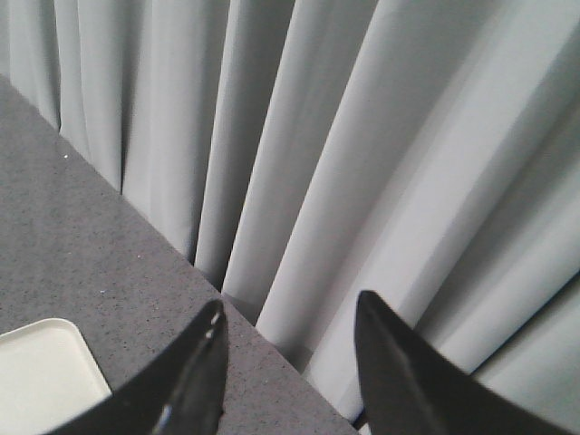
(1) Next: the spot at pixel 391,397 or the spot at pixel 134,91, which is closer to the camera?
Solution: the spot at pixel 391,397
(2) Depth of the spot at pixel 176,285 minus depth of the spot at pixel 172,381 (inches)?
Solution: about 23.4 inches
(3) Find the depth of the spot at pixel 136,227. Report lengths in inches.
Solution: about 29.2 inches
